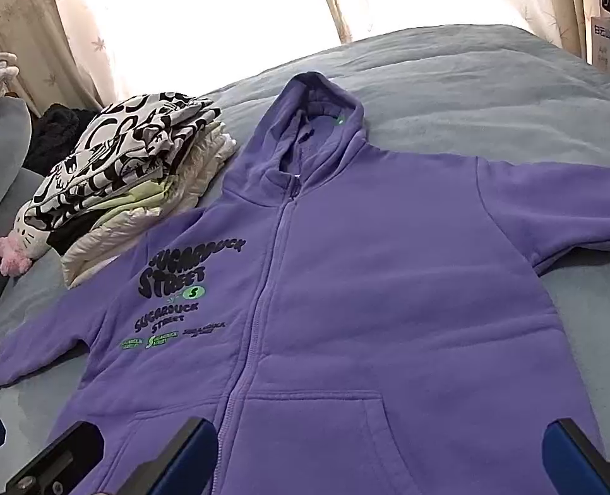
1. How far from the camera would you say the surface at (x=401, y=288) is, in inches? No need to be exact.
12 in
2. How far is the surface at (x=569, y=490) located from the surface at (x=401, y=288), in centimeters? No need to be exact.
25 cm
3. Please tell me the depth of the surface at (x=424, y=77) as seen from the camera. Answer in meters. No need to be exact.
0.71 m
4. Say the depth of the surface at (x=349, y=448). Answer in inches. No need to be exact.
9 in
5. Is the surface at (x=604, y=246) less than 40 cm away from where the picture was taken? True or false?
true
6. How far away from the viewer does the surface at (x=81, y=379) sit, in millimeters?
400 mm
